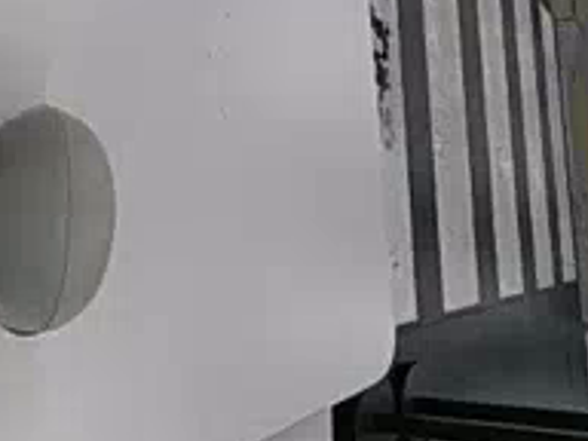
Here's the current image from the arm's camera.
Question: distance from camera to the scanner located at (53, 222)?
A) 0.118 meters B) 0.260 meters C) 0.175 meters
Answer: C)

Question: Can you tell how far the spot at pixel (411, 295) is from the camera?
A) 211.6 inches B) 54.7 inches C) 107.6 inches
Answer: C)

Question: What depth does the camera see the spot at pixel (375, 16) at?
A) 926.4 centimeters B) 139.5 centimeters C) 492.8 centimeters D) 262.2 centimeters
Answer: D)

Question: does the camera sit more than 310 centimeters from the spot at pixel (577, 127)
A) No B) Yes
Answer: B)

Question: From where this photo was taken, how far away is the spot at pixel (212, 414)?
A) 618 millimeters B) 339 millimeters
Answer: B)

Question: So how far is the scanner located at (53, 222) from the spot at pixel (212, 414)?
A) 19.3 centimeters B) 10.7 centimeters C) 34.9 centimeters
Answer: A)

